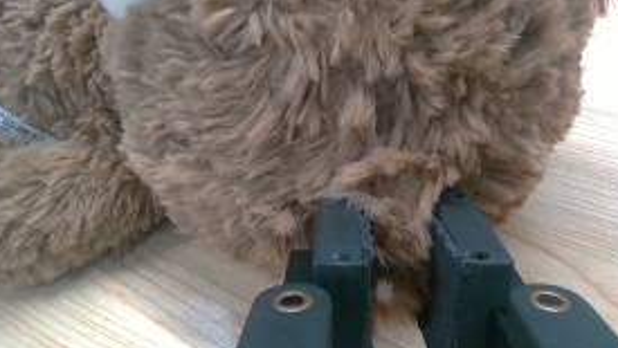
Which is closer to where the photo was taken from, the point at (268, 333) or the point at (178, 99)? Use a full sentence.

Between the point at (268, 333) and the point at (178, 99), the one closer to the camera is the point at (268, 333).

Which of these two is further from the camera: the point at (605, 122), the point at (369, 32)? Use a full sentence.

In this photo, of the point at (605, 122) and the point at (369, 32), the more distant one is the point at (605, 122).

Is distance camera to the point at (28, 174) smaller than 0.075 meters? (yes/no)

No

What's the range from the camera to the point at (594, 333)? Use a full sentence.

From the viewpoint of this photo, the point at (594, 333) is 0.058 meters away.

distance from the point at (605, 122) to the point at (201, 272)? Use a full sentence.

A string stretched from the point at (605, 122) to the point at (201, 272) would measure 0.155 meters.

